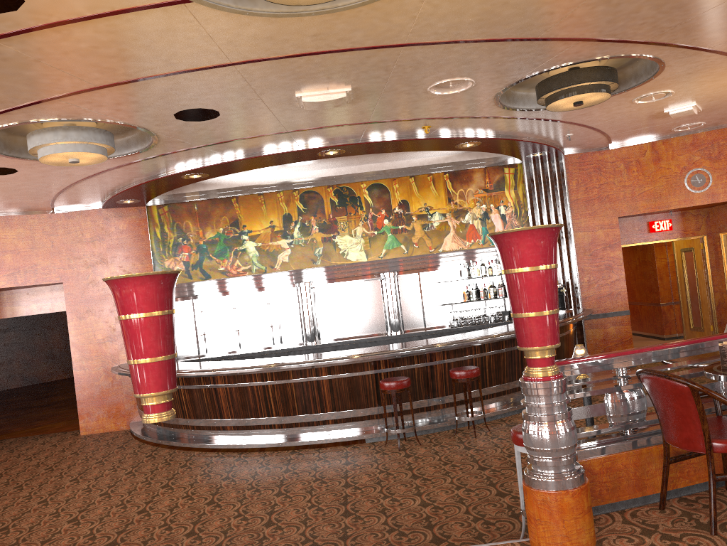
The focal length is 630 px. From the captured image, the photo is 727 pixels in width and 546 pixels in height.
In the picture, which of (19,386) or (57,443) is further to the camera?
(19,386)

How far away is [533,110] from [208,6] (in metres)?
4.52

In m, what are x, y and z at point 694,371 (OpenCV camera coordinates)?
(2.00, 0.54, 3.81)

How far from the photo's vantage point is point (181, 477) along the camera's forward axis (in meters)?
6.84

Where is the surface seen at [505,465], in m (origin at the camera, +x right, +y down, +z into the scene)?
(1.34, 1.72, 5.92)

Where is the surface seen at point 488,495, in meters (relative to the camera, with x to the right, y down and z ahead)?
(1.03, 1.76, 5.18)

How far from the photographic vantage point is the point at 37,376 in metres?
20.2

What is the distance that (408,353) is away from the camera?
727 centimetres

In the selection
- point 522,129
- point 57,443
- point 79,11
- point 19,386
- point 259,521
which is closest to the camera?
point 79,11

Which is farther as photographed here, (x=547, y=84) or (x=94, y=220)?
(x=94, y=220)

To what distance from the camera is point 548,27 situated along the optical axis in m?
4.76

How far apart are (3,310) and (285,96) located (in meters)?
7.45

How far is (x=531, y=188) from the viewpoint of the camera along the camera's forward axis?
1039 cm

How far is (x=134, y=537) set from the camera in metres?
5.18

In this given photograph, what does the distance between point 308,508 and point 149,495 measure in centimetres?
194

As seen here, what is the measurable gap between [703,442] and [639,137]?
770cm

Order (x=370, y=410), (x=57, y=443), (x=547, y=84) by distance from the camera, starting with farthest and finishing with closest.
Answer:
(x=57, y=443) > (x=370, y=410) > (x=547, y=84)

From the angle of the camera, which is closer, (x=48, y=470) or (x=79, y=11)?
(x=79, y=11)

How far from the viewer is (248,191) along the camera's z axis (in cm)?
1033

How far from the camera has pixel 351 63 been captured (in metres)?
5.03

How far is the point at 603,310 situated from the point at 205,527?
24.3ft

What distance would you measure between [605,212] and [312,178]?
15.8 feet

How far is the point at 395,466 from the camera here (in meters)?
6.29
